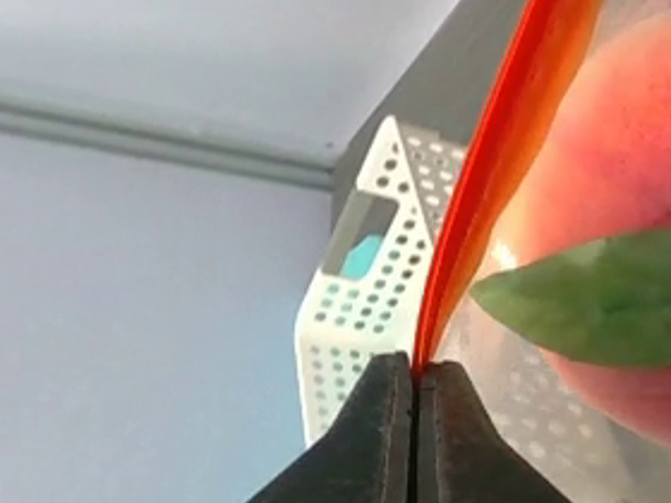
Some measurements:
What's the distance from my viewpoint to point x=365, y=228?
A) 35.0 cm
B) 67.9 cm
B
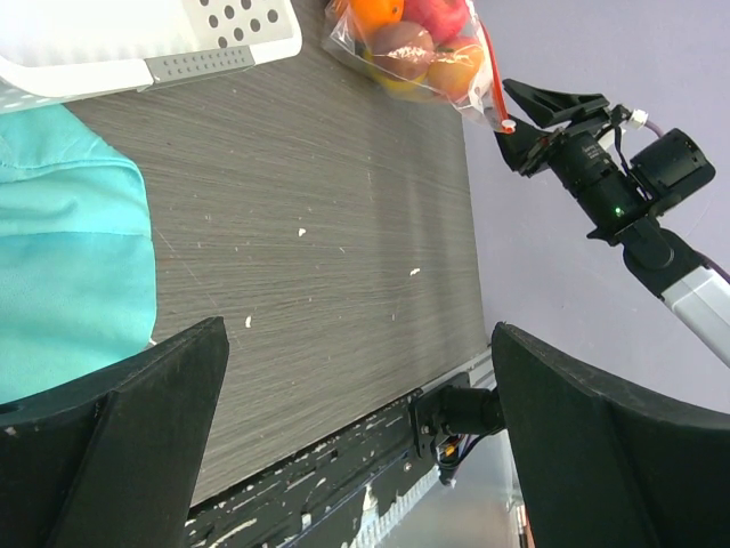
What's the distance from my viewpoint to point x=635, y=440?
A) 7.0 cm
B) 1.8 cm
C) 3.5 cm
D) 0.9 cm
A
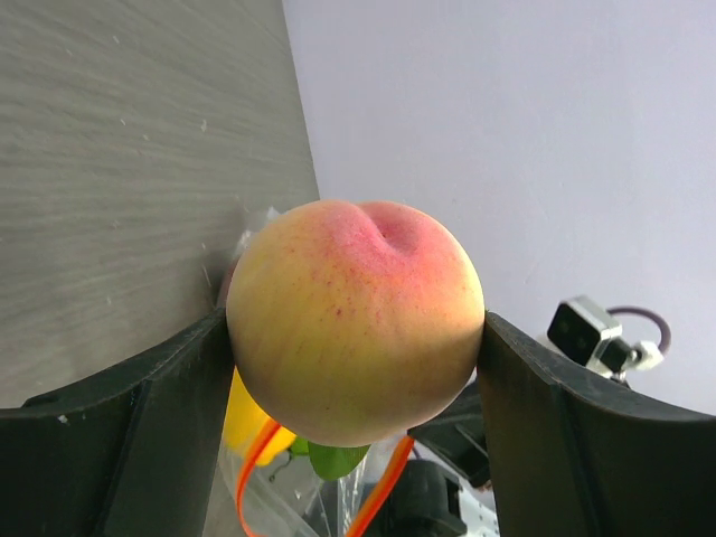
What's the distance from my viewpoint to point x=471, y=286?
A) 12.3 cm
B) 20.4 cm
A
